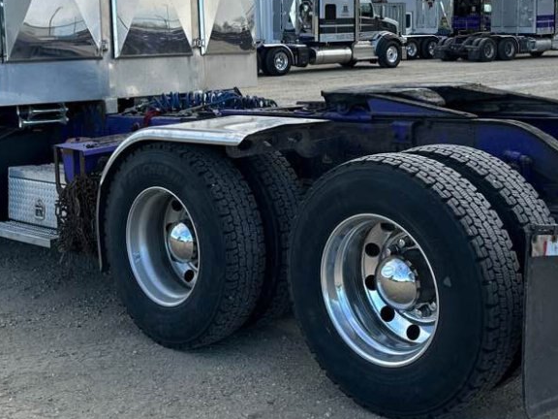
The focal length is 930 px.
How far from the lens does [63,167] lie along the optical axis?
5.58m

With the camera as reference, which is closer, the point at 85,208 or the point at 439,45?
the point at 85,208

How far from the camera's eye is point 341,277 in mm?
3989

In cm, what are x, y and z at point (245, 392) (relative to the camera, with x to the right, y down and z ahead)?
(-15, 79, 419)

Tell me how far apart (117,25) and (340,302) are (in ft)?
9.53

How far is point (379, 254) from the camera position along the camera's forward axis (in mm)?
3943

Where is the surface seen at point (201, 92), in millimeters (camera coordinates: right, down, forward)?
(-559, -837, 6590)

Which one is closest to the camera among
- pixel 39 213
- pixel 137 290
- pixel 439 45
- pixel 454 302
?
pixel 454 302

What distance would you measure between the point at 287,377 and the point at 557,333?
1342mm

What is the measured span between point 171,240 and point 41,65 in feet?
5.56

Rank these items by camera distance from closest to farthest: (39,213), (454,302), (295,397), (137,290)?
1. (454,302)
2. (295,397)
3. (137,290)
4. (39,213)

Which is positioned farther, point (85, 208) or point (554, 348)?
point (85, 208)

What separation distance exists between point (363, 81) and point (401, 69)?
9.62m

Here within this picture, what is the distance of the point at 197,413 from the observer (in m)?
3.99

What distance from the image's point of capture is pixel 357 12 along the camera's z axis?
1261 inches

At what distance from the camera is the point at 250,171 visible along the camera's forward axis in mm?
4543

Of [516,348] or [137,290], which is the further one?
[137,290]

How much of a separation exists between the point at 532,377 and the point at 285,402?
112 cm

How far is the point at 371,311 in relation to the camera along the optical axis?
3.98m

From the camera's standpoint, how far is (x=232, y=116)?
494 cm

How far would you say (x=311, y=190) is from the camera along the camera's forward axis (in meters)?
4.01

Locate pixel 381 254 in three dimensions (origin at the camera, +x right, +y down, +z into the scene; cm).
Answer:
(43, 18, 393)

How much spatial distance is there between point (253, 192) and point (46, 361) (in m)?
1.31
